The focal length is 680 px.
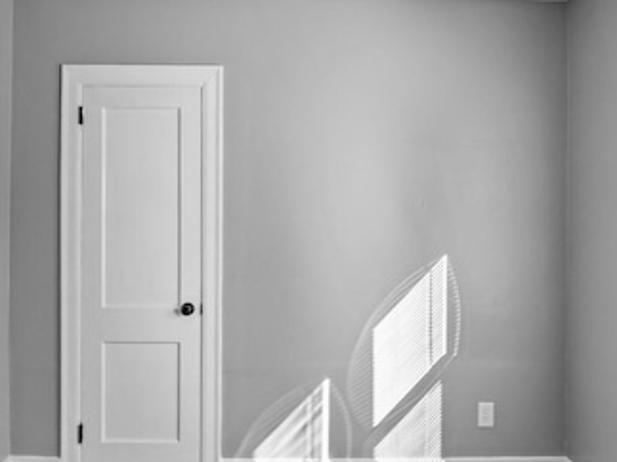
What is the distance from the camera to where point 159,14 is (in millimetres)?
3498

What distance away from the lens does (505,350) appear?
3.63 metres

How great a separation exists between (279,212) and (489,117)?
4.02 ft

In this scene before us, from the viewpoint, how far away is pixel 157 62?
3.51 metres

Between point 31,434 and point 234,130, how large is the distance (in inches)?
75.1

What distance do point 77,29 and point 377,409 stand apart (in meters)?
2.55

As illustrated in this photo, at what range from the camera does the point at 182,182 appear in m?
3.51

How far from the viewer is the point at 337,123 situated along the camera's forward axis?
3558 mm

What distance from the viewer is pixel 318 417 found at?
3.59 m

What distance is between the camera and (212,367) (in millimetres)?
3524

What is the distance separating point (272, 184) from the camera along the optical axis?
355 cm

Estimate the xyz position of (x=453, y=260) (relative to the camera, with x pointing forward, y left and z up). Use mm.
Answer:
(3609, -766, -154)

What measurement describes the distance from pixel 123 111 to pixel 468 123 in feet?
5.97

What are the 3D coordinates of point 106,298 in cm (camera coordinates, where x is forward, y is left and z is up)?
(352, 106, -35)

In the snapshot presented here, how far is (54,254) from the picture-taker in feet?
11.5

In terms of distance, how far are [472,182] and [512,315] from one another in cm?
74

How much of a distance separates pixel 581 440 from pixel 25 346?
2887 millimetres

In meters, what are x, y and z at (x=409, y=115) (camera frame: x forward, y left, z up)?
(3.58, -0.53, 0.61)
